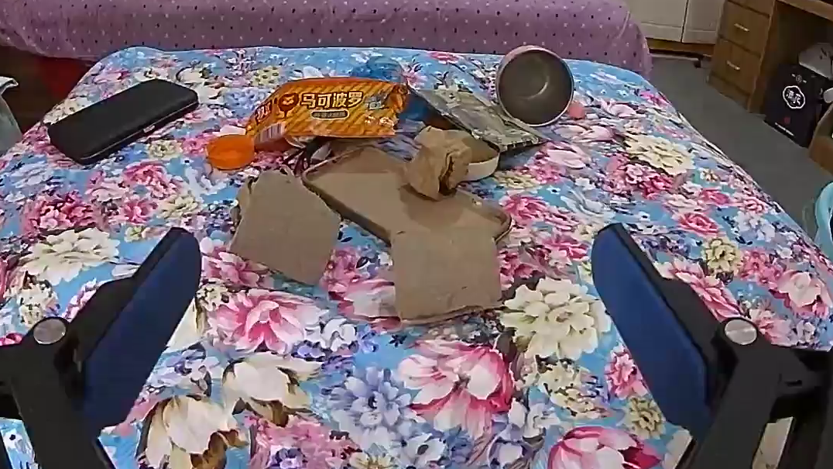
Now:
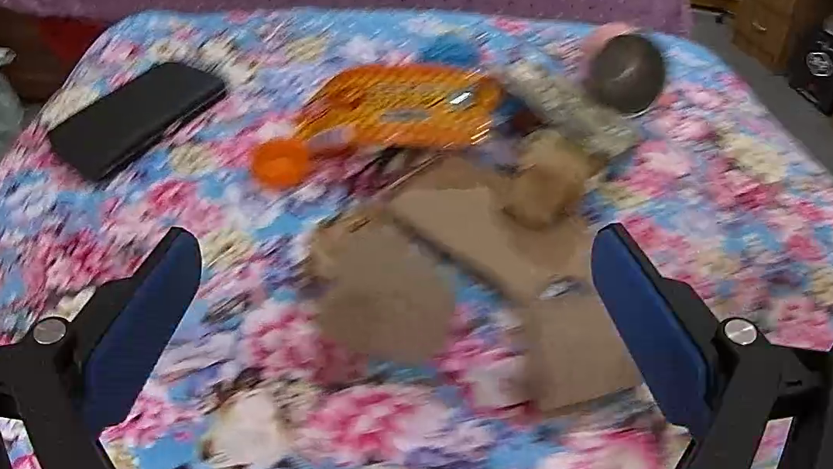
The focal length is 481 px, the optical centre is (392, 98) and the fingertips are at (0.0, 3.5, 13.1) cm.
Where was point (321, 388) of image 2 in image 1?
[227, 288]
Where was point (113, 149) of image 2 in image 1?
[102, 138]
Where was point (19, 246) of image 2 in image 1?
[20, 202]
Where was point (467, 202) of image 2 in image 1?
[376, 182]
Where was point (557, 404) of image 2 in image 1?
[411, 313]
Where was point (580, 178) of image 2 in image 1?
[460, 159]
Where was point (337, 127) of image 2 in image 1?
[274, 125]
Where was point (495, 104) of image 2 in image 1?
[405, 106]
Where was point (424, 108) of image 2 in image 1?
[344, 109]
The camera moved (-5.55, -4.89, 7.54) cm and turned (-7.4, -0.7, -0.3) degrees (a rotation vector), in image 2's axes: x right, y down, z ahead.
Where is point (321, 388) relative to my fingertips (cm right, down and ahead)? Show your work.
Match in image 1: (227, 288)
Lens distortion: too large to triangulate
Estimated depth ≈ 17.0 cm
Right of the camera ≈ -2.9 cm
Down from the camera ≈ 12.0 cm
Offset = (right, down, depth) - fingertips = (-2.9, 12.0, 17.0) - (0.0, 3.5, 13.1) = (-2.9, 8.5, 3.9) cm
Would closing now pinch that exact spot? no
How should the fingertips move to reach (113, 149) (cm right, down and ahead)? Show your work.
Match in image 1: (102, 138)
Lens distortion: significant, but it mostly cancels in the depth
Without the rotation = (102, 138) rotated by (7.4, 0.7, 0.3) degrees = (111, 74)
Parallax in y = 74 - 149 = -75 px
Pixels from centre = 74 - 98 = -24 px
Depth = (focal length · move down - pixels from centre · move ahead) / parallax = (481 · (-4.89) - (-24) · 7.54) / (-75) = (-2352.09 - (-180.96)) / (-75) = -2171.13 / (-75) = 28.9 cm
Right of the camera ≈ -19.2 cm
Down from the camera ≈ 3.5 cm
Offset = (right, down, depth) - fingertips = (-19.2, 3.5, 28.9) - (0.0, 3.5, 13.1) = (-19.2, 0.0, 15.8) cm
Would closing now pinch that exact spot? no
